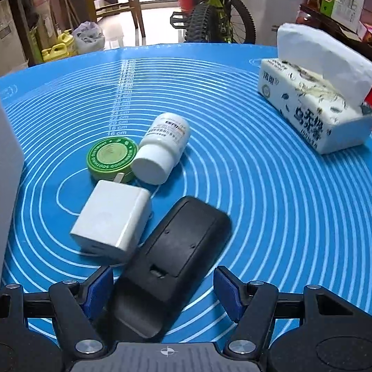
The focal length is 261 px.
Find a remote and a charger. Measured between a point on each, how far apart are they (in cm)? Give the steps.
Remote: at (168, 263), depth ~ 16.3 cm
Charger: at (113, 225), depth ~ 17.4 cm
Difference in the image plane ~ 4.5 cm
Depth difference = 17.4 - 16.3 = 1.1 cm
Total distance = sqrt(difference in the image plane**2 + depth difference**2) = sqrt(4.5**2 + 1.1**2) = 4.6 cm
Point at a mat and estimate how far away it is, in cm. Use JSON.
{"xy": [290, 210], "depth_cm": 20.2}
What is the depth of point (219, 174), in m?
0.228
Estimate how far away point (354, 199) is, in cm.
20.4
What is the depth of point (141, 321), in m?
0.149
